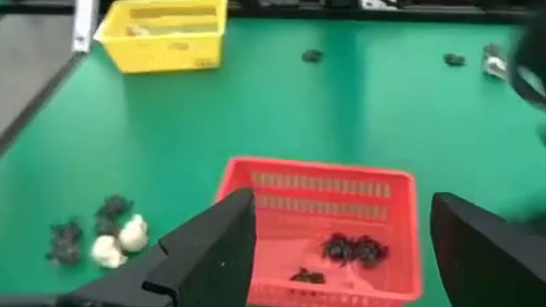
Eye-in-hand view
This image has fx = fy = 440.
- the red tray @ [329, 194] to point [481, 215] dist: 29.3 cm
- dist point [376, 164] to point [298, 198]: 10.4 cm
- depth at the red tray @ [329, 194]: 37.7 cm
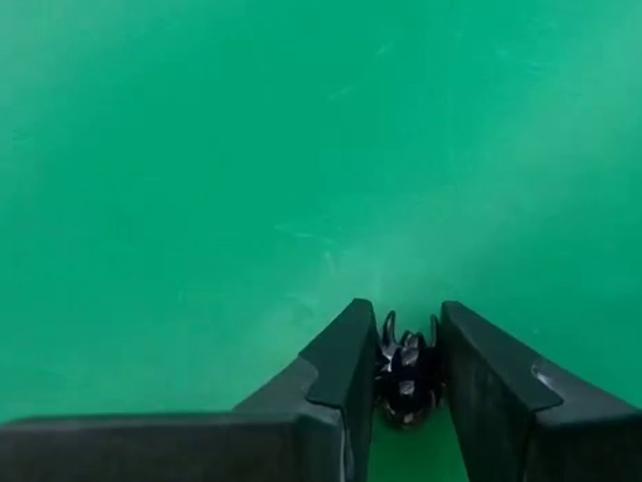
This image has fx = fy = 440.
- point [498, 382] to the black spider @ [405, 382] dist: 3.3 cm
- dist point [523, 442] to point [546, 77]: 8.3 cm
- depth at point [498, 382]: 6.8 cm
